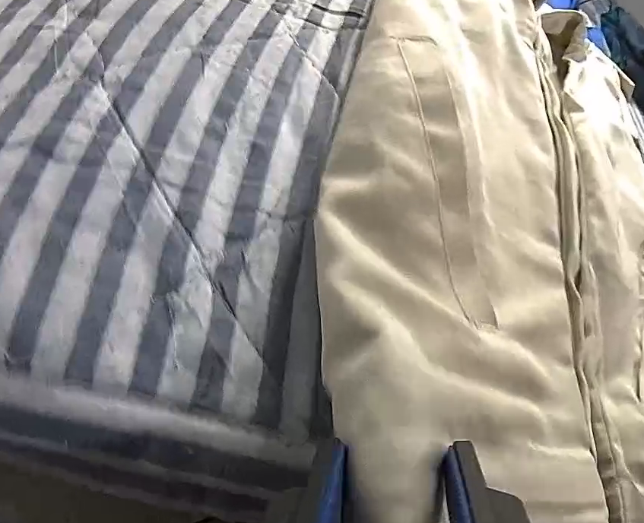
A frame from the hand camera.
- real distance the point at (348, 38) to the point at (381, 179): 12.7 centimetres
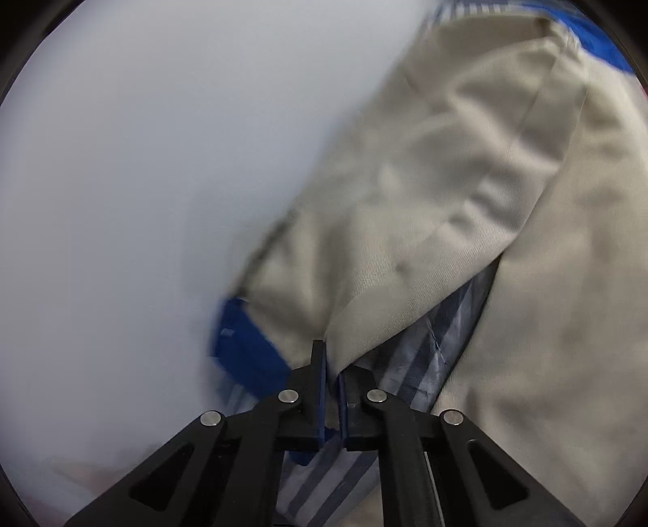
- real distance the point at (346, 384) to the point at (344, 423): 1.9 centimetres
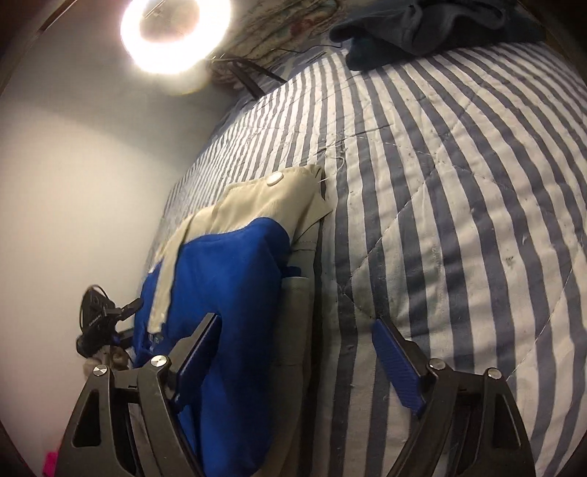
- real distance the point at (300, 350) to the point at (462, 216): 12.0 centimetres
